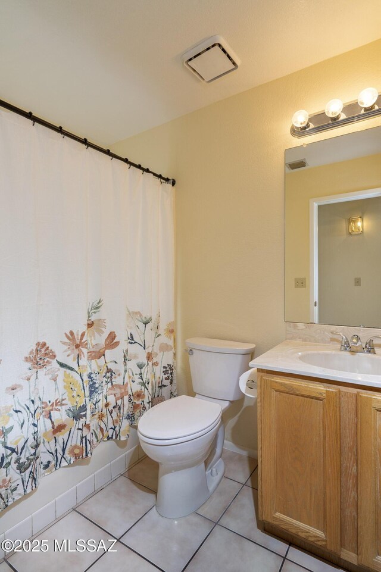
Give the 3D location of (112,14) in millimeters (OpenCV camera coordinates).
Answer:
(-355, -1242, 1319)

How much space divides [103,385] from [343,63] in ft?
7.17

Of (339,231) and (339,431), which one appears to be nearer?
(339,431)

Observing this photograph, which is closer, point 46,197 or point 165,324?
point 46,197

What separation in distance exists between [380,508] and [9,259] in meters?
1.70

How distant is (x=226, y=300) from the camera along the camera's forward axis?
1.96m

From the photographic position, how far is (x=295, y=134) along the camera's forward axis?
164 centimetres

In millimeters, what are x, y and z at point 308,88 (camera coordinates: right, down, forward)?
(674, -1124, 1645)

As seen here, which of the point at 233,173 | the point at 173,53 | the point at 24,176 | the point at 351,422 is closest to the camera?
the point at 351,422

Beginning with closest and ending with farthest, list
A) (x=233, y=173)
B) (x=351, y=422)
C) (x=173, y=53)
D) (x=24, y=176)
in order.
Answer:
(x=351, y=422) < (x=24, y=176) < (x=173, y=53) < (x=233, y=173)

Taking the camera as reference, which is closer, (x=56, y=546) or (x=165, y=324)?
(x=56, y=546)

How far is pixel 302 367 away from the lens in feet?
3.84

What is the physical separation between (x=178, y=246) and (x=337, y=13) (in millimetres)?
1497

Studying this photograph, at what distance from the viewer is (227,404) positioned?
1.74 m

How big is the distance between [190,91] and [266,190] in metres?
0.80

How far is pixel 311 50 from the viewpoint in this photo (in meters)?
1.53

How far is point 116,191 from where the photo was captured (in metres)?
1.70

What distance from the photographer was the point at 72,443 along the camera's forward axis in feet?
4.73

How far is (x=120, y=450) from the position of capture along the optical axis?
5.86 feet

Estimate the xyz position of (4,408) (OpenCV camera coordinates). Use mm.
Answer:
(-765, 502, 1187)

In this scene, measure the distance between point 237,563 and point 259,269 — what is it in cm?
142

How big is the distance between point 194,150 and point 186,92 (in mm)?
356

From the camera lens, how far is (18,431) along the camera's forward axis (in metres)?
1.23
